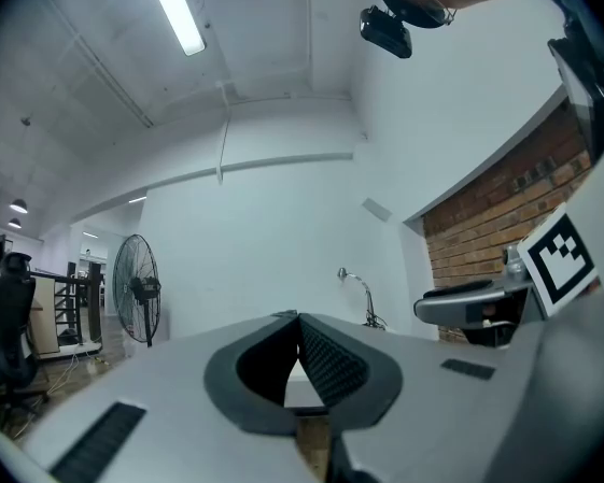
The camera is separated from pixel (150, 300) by 88.0cm.
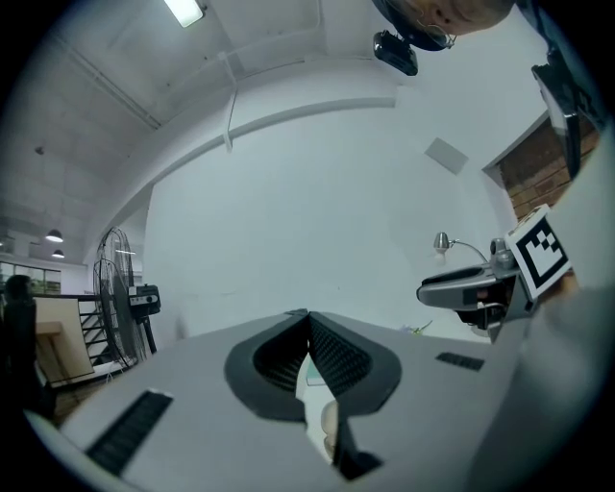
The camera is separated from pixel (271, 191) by 72.3cm.
